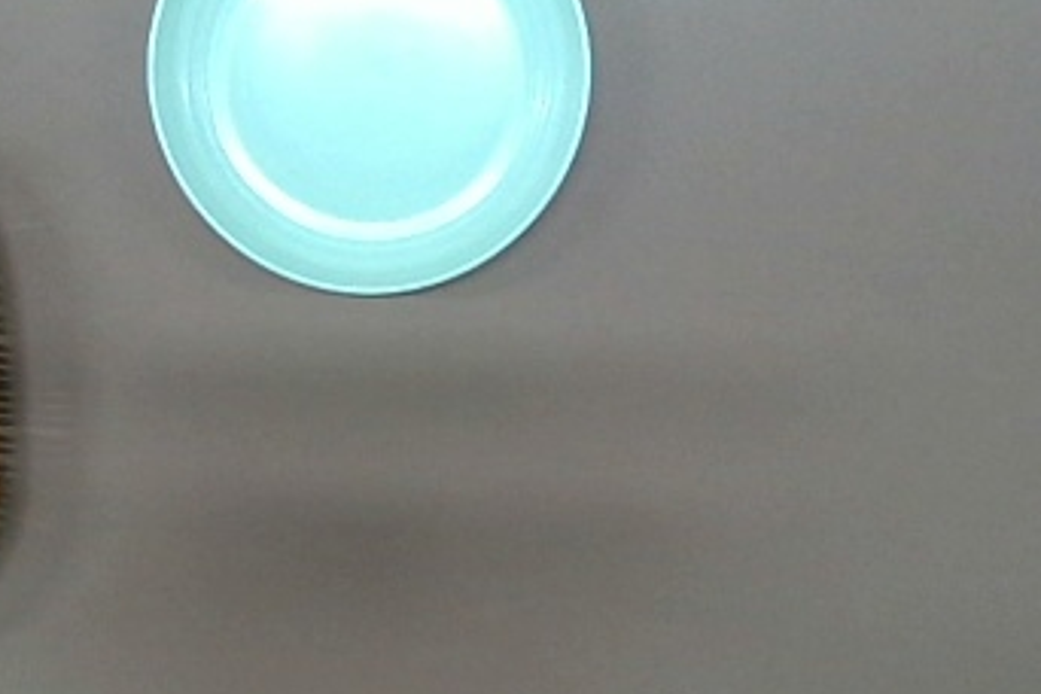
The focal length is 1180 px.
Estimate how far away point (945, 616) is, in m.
0.57
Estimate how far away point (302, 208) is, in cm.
55.1
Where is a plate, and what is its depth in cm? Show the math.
Position in the image: (372, 50)
Endpoints: (150, 70), (588, 70)
Size in the image = 588 - 150 = 438 px
Physical size ≈ 19.6 cm
Depth = focal length · physical size / size in the image = 1180 · 19.6 / 438 = 52.8 cm
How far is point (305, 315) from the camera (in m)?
0.57
